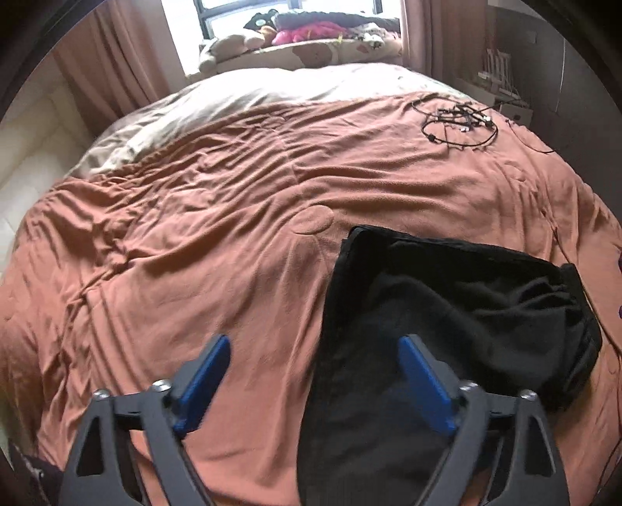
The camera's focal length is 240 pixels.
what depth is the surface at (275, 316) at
23.7 centimetres
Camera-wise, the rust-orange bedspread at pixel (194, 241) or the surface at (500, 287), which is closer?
the surface at (500, 287)
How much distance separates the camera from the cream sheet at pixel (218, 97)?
55.2 centimetres
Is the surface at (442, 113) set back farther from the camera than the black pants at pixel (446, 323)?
yes
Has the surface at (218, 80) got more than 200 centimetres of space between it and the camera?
no
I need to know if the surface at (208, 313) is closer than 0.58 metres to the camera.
yes
